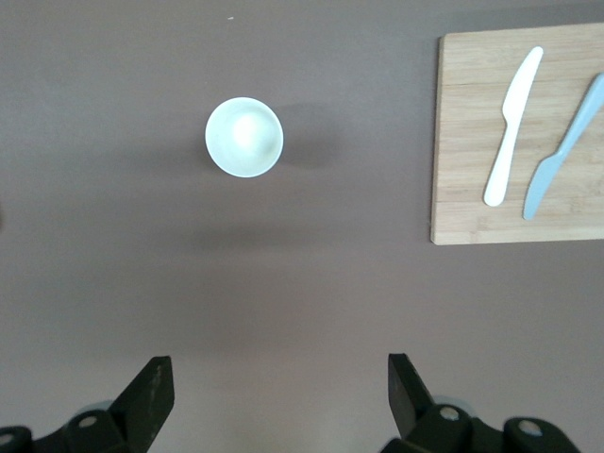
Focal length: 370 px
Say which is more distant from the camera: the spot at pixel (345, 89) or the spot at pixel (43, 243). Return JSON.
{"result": "spot at pixel (43, 243)"}
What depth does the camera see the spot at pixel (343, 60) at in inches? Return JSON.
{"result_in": 16.0}
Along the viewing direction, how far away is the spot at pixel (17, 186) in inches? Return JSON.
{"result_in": 18.0}
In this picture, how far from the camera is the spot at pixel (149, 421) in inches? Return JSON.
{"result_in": 5.0}
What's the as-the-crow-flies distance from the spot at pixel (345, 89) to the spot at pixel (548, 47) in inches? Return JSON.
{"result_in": 8.5}
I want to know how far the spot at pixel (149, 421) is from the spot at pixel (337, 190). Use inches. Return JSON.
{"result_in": 13.9}
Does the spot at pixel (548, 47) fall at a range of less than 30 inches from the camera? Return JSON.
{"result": true}
